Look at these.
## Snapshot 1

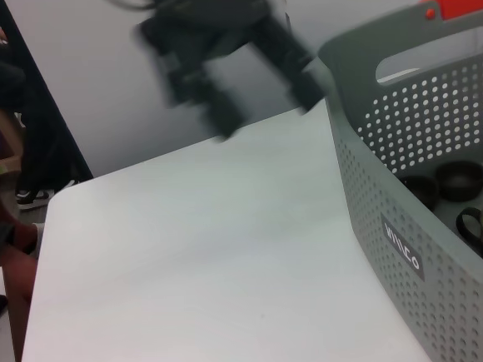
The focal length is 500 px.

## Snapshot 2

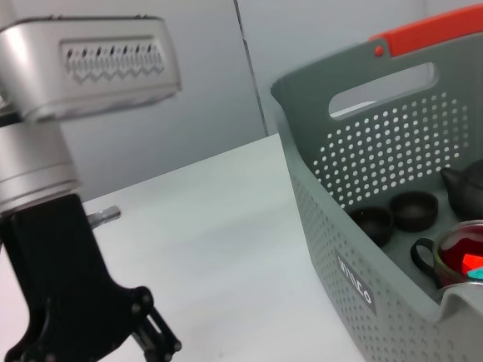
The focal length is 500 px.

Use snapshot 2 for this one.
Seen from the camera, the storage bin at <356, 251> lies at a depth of 30.3 cm.
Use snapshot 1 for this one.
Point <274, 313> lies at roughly 44.5 cm from the camera.
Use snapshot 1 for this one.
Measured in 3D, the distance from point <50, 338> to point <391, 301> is 32.4 cm.
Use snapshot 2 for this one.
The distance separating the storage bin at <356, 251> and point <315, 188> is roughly 5.6 cm.
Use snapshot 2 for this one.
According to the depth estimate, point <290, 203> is 60.0 cm from the camera.
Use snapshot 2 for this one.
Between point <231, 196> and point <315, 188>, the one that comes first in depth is point <315, 188>.
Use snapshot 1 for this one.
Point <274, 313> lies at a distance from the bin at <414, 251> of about 17.2 cm.
